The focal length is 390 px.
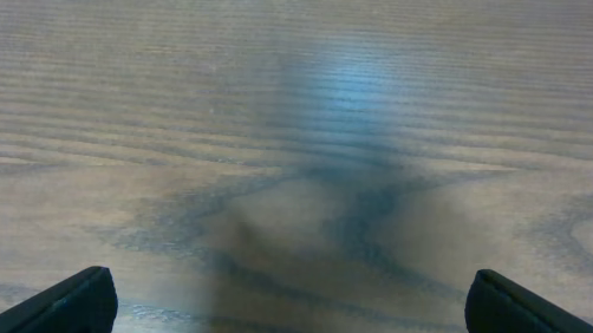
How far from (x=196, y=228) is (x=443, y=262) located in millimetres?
126

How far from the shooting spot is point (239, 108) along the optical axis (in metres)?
0.225

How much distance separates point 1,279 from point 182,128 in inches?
4.53

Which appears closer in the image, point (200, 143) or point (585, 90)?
point (200, 143)

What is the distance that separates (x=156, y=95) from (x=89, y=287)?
0.529ft

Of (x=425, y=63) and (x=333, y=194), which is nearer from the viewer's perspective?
(x=333, y=194)

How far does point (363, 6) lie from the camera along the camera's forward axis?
0.848 ft

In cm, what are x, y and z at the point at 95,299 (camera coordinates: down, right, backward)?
(3.1, -4.7, -8.8)

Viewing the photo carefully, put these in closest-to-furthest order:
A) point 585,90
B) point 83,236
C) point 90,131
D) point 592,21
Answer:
point 83,236, point 90,131, point 585,90, point 592,21

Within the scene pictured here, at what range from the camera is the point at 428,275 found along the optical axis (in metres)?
0.194

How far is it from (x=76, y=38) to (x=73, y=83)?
0.035m

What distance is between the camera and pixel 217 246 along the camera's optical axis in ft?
0.638

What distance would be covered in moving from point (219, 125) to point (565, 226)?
0.195 meters

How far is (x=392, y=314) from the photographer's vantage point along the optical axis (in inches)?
7.34

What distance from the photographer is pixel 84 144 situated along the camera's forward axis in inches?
8.35

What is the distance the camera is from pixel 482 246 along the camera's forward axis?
20.0 centimetres

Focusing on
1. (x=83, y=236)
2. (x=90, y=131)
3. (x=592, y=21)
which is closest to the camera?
(x=83, y=236)

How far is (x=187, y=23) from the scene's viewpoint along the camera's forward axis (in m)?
0.247

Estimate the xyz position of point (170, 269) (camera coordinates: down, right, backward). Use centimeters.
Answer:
(5.1, -6.2, -18.9)

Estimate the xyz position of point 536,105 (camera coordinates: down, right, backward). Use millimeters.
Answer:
(-37, 146, -234)

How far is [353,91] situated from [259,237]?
0.104m

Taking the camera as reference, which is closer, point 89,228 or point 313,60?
point 89,228

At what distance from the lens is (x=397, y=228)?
0.662 ft
